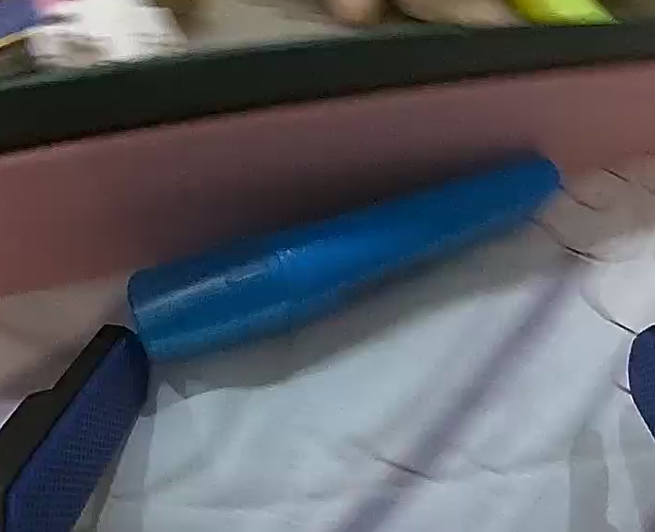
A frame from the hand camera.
Range to the point at 361,428?
A) 11.9 centimetres B) 7.2 centimetres C) 4.3 centimetres
Answer:
A
In this picture, how far from the camera is the point at 215,487?
A) 5.6 centimetres B) 21.3 centimetres C) 2.9 centimetres D) 10.9 centimetres
Answer:
D
If you stretched a string from the point at 215,487 straight to the point at 641,488, how long would it be?
A) 2.3 centimetres B) 9.6 centimetres C) 1.1 centimetres D) 4.7 centimetres
Answer:
B
Camera-to-point at 211,274 range?
A) 23.5 centimetres B) 11.0 centimetres
Answer:
B
Report the depth value at the point at 443,55.
A) 42.9 centimetres B) 20.3 centimetres C) 9.6 centimetres D) 90.7 centimetres
Answer:
C
From where this photo was taken, how far away is the point at 117,358?
A) 18.9 centimetres B) 10.4 centimetres
Answer:
B
